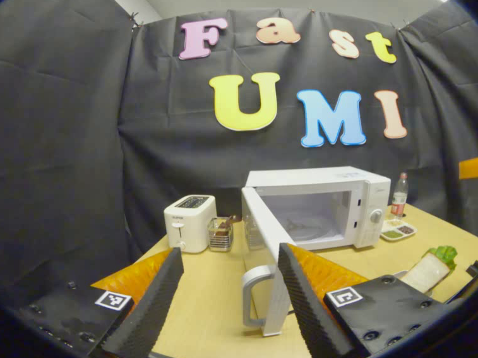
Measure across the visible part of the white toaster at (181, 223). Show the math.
Physical span ≈ 13.9 cm
Edge pixels: (165, 223), (208, 223)
Apparent span = 208 - 165 = 43 px
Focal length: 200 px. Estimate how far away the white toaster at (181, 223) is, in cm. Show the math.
Distance = focal length · physical span / apparent span = 200 · 13.9 / 43 = 64.7 cm
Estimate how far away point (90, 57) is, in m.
0.700
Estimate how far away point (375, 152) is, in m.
0.857
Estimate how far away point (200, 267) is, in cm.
53.2
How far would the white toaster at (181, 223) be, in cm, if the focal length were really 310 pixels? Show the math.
Distance = focal length · physical span / apparent span = 310 · 13.9 / 43 = 100.2 cm
